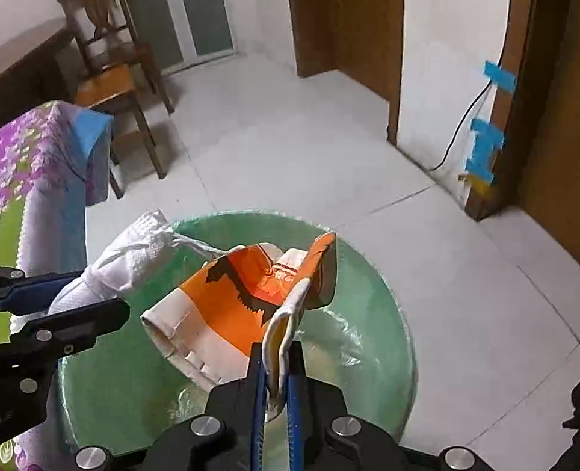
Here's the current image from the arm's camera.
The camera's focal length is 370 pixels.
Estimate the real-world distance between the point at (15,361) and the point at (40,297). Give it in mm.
54 millimeters.

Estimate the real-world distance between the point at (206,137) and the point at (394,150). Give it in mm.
878 millimeters.

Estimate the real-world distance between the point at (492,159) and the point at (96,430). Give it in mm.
1189 millimeters.

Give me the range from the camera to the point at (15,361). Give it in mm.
107 millimeters.

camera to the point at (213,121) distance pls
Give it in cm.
181.5 centimeters.

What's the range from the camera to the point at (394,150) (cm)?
152.1 centimeters.

